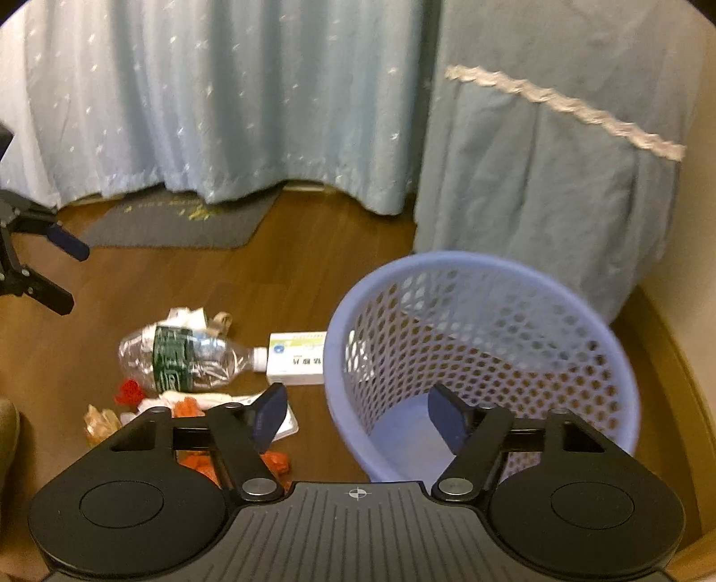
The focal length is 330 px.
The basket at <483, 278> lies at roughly 0.293 m from the camera.
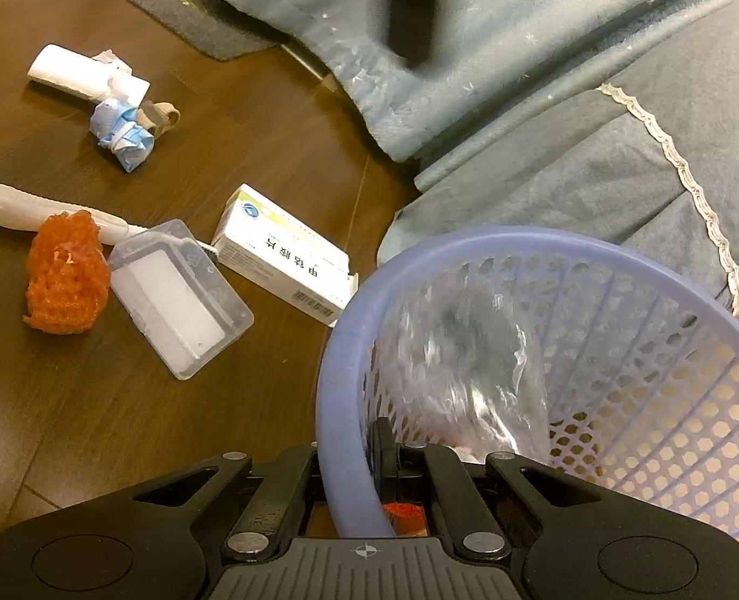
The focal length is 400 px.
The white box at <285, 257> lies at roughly 0.295 m from the camera.
